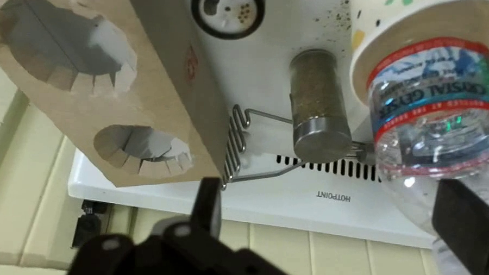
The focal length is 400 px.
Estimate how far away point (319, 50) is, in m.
0.339
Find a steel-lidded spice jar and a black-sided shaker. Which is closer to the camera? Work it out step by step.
Steel-lidded spice jar: pixel (318, 100), depth ≈ 30.8 cm
Black-sided shaker: pixel (228, 7), depth ≈ 20.2 cm
Compare the depths: 20.2 < 30.8
Closer to the camera: black-sided shaker
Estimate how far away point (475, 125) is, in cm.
16.2
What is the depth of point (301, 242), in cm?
52.2
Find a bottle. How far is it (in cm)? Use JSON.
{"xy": [444, 100], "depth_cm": 16.7}
